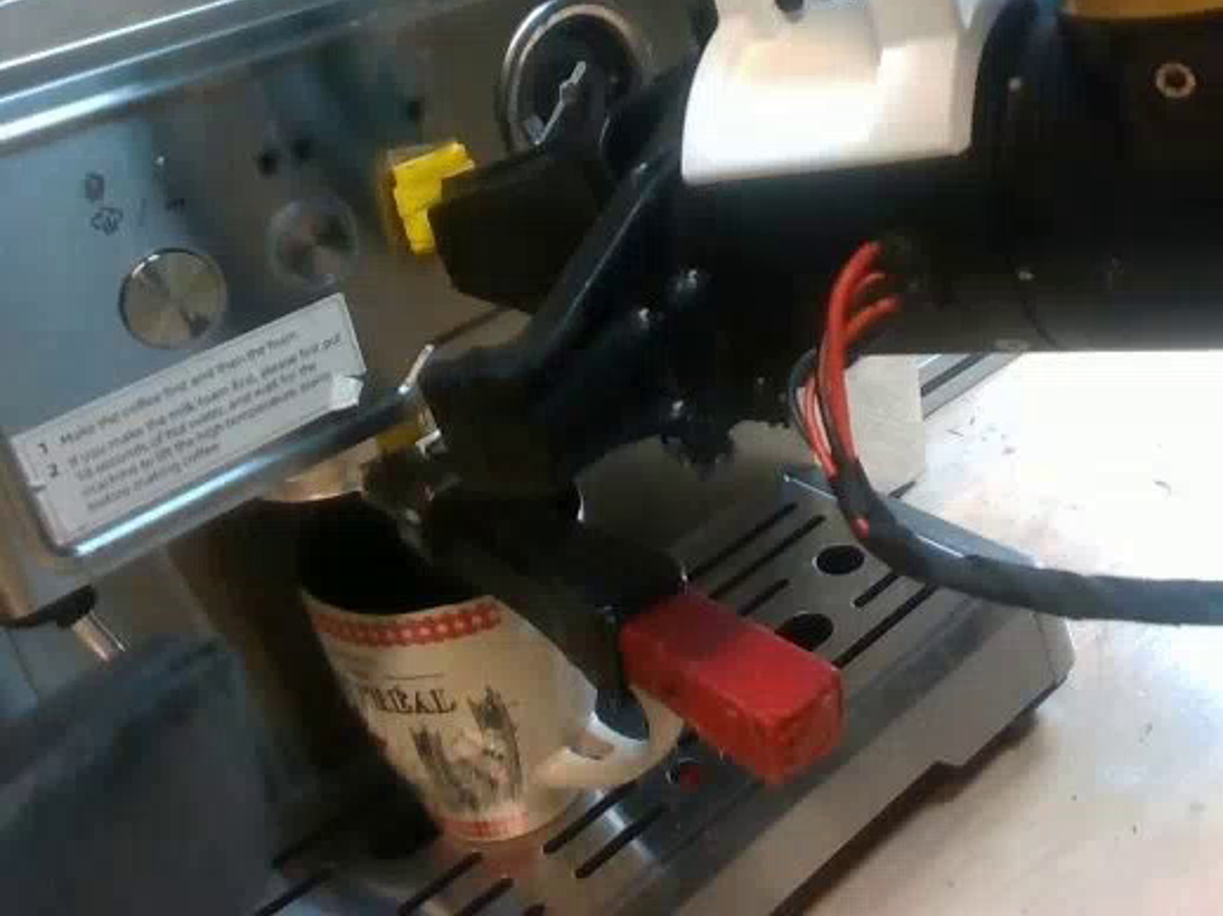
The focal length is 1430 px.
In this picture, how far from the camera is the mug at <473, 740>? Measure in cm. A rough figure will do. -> Approx. 41 cm.
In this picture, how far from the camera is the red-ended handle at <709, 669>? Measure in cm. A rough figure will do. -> Approx. 29 cm.
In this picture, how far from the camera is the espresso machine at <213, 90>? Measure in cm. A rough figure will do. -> Approx. 27 cm.
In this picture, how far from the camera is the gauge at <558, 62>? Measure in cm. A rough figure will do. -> Approx. 33 cm.
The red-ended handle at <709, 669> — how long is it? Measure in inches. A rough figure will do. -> Approx. 2 in.
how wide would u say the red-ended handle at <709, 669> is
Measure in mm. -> Approx. 26 mm.
